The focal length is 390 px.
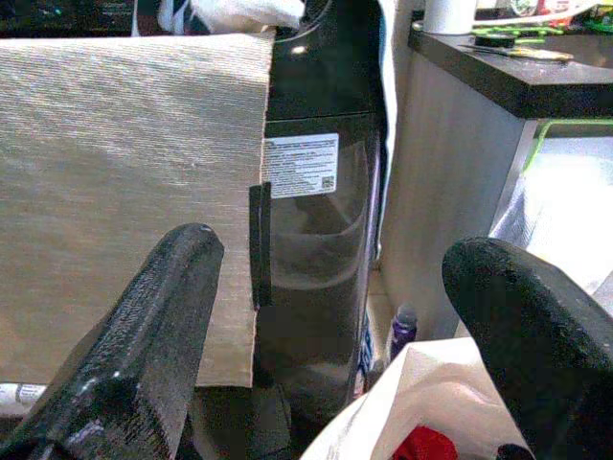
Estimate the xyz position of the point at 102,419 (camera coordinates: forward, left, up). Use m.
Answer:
(0.055, 0.029, -0.028)

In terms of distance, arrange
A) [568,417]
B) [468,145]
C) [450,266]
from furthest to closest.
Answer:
[468,145] > [450,266] > [568,417]

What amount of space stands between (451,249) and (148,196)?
0.249 metres

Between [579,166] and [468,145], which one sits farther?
[468,145]

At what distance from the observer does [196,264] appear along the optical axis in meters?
0.087

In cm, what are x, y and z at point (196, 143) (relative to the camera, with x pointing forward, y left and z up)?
(27.6, 7.7, 5.8)

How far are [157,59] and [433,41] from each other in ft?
2.358

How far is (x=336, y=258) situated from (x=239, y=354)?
14.1 centimetres

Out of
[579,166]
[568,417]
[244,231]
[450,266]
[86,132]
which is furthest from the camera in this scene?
[579,166]

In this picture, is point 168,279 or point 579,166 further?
point 579,166

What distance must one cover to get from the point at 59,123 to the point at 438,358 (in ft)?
1.122

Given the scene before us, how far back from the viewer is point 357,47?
0.276 meters

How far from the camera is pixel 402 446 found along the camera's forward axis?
433 mm

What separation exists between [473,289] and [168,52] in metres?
0.239

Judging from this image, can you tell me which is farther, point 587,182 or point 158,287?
point 587,182

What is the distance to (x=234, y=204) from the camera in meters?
0.308

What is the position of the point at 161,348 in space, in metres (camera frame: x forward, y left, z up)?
(0.065, 0.024, -0.021)

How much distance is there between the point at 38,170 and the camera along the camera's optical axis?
0.280 meters

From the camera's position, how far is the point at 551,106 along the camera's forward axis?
49.9 centimetres

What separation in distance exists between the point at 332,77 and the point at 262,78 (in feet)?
0.178

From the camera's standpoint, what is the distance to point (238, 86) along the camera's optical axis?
10.17 inches

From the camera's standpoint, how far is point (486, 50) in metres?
0.663

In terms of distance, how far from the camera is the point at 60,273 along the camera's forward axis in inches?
12.92
